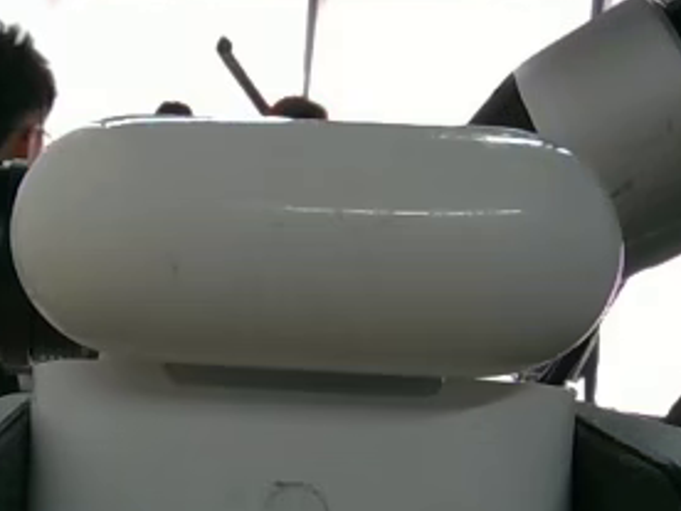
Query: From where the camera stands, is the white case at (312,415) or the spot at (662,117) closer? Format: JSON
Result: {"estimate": "white case at (312,415)"}
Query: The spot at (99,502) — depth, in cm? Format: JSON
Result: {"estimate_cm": 8.4}
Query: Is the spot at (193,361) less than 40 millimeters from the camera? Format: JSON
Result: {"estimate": false}
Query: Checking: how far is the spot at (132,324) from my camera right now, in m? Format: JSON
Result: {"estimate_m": 0.081}
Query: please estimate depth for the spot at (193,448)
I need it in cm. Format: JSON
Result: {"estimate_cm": 8.5}
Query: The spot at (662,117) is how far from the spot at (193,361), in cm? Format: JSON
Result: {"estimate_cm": 20.7}
